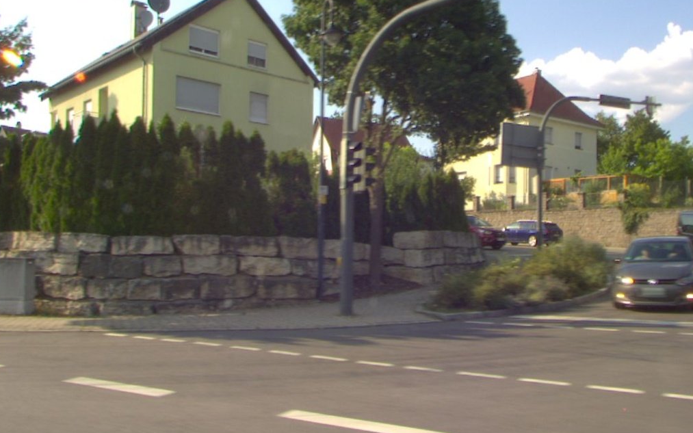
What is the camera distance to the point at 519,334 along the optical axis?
1056cm

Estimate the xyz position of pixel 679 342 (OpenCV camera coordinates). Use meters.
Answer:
(4.79, 1.75, 9.57)

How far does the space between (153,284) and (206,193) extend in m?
2.31

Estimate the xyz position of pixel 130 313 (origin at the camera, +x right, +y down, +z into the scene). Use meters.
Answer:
(-4.52, 1.96, 14.04)

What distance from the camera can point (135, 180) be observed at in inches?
596

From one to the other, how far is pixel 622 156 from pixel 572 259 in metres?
46.4

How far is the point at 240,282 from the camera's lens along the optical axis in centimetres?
1495

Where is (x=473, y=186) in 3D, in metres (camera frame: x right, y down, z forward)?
(9.48, -2.14, 49.98)

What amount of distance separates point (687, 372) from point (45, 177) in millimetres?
14436

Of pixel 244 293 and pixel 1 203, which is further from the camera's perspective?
pixel 1 203

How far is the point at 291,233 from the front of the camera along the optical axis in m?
16.3

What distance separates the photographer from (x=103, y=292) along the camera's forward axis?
14.3m

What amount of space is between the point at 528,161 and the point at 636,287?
1166 centimetres

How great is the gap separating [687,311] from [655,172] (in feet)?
117

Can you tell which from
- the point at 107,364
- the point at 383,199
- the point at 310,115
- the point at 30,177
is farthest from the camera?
the point at 310,115

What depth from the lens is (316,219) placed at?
1687 cm

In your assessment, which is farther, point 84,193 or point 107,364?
point 84,193

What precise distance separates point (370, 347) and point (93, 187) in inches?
351

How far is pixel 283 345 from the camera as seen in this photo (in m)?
9.71

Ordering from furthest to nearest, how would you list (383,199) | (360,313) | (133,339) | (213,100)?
(213,100) > (383,199) > (360,313) > (133,339)

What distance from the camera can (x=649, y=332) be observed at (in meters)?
10.6

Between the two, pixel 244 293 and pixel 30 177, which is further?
pixel 30 177

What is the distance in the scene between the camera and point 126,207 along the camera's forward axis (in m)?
14.9
